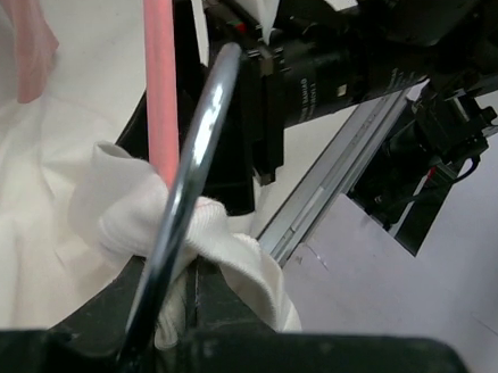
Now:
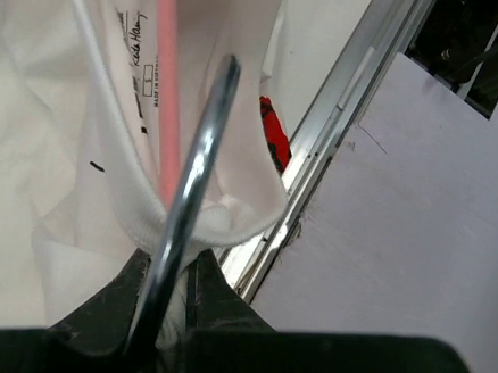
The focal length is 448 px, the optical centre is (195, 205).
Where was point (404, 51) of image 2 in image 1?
[346, 193]
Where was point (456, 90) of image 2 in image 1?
[387, 228]
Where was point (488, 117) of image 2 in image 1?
[414, 255]
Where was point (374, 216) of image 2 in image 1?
[315, 322]
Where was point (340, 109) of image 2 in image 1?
[293, 231]
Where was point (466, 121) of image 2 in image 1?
[396, 254]
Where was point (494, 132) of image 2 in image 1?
[419, 267]
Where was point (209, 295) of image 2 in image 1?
on the gripper
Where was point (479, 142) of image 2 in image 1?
[406, 273]
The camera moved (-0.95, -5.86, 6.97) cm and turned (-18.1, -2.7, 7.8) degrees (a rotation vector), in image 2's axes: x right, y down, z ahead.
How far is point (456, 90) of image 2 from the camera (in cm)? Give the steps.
In image 1: (387, 228)
Lens distortion: small
Corrected for the turn = (387, 228) rotated by (18.1, 2.7, -7.8) degrees = (413, 53)
Disparity in x = 413 - 456 = -43 px
Pixels from centre = 413 - 195 = 218 px
Depth = (focal length * move right - pixels from centre * move ahead) / disparity = (448 * (-0.95) - 218 * 6.97) / (-43) = (-425.6 - 1519.46) / (-43) = -1945.06 / (-43) = 45.2 cm
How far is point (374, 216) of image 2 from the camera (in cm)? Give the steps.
In image 1: (315, 322)
Lens distortion: small
Corrected for the turn = (315, 322) rotated by (18.1, 2.7, -7.8) degrees = (340, 160)
Disparity in y = 160 - 216 = -56 px
Pixels from centre = 160 - 205 = -45 px
Depth = (focal length * move down - pixels from centre * move ahead) / disparity = (448 * (-5.86) - (-45) * 6.97) / (-56) = (-2625.28 - (-313.65)) / (-56) = -2311.63 / (-56) = 41.3 cm
